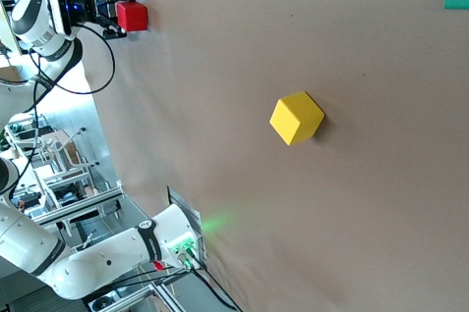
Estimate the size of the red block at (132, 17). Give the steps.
Actual size ≈ 6.1 cm
Edge pixels: (132, 1), (132, 30)
Size in pixels = 30 − 1 = 29 px
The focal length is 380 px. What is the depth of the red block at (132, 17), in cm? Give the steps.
Distance = focal length × actual size / size in pixels = 380 × 6.1 / 29 = 79.9 cm
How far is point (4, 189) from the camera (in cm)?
82.6
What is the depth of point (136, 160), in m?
1.372
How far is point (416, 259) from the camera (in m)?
0.505
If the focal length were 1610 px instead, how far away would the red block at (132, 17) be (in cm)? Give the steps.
Distance = focal length × actual size / size in pixels = 1610 × 6.1 / 29 = 338.7 cm
